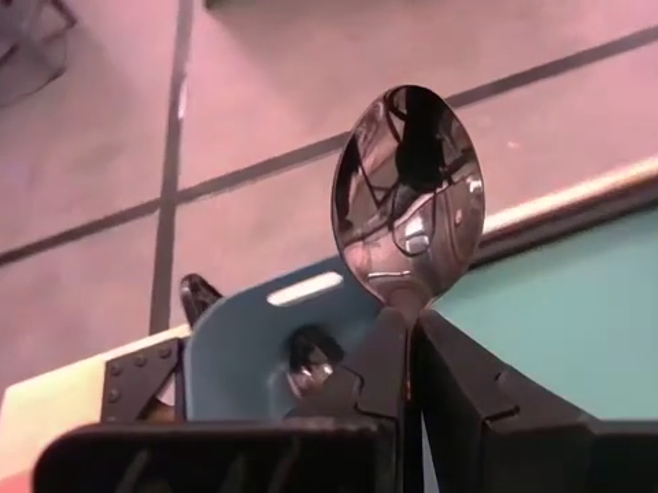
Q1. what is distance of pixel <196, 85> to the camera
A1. approximately 213 cm

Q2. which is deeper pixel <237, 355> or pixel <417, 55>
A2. pixel <417, 55>

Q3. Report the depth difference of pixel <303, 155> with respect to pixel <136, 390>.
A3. approximately 134 cm

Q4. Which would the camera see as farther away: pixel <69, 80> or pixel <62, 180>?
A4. pixel <69, 80>

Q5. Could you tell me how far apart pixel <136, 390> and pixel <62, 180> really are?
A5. approximately 203 cm

